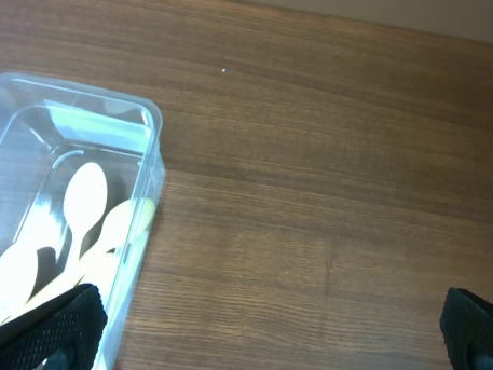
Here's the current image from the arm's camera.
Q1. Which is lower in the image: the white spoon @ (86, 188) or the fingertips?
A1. the fingertips

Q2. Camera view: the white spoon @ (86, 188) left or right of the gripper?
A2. left

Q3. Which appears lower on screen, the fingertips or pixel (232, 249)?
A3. the fingertips

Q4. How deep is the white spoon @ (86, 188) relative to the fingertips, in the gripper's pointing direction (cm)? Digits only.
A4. 20.8

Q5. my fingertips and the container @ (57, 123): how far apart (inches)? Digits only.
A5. 11.8

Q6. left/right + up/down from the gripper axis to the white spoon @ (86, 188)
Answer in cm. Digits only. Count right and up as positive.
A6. (-16.9, -7.1)

